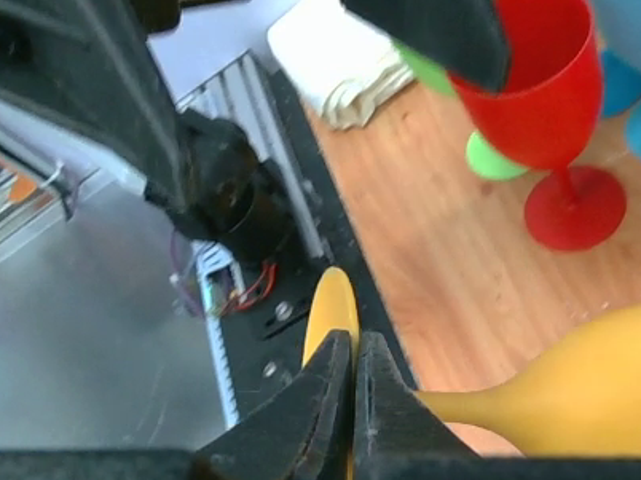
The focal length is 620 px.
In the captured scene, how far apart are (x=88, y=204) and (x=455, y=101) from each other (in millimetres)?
486

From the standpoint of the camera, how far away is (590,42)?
303 millimetres

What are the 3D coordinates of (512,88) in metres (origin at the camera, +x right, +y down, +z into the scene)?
(0.121, -0.095, 0.384)

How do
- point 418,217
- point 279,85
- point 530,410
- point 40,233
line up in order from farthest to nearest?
point 40,233
point 279,85
point 418,217
point 530,410

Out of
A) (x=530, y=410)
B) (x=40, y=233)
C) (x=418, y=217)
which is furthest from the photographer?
(x=40, y=233)

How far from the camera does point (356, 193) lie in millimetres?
572

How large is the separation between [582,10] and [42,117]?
28.0 cm

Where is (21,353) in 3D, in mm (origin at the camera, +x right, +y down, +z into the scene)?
(-333, 128, 722)

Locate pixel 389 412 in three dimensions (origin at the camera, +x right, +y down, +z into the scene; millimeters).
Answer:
(10, 26, 92)

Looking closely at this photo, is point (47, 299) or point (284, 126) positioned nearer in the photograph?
point (284, 126)

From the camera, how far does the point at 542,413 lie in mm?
170

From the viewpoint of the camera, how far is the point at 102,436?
0.58 metres

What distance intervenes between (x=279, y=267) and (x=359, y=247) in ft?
0.25

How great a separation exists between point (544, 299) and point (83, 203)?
0.61 m

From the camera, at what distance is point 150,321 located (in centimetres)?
62.9

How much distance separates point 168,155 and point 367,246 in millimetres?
416

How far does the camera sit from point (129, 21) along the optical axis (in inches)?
4.80

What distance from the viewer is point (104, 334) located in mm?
658

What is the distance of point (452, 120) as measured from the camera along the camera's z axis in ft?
1.82

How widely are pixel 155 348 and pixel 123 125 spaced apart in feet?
1.64

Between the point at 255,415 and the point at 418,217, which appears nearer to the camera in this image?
the point at 255,415

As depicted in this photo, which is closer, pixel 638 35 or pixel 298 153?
pixel 638 35

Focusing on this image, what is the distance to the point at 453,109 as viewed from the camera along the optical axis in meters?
0.56
